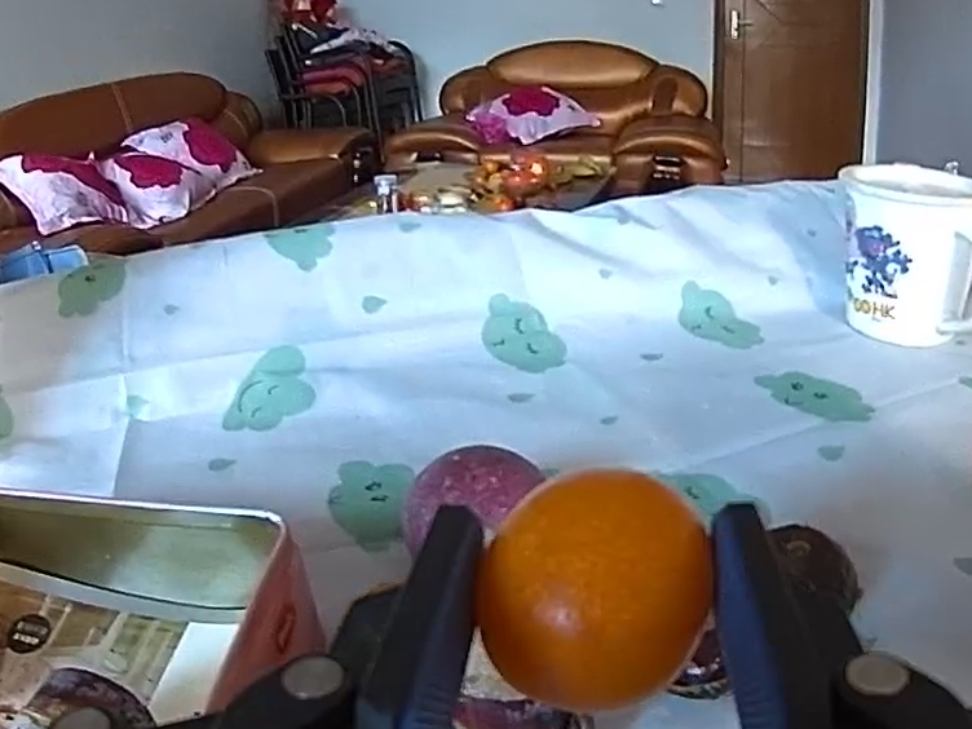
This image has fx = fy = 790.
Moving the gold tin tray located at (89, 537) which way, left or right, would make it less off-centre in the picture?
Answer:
right
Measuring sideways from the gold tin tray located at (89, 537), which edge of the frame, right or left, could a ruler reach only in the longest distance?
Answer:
right
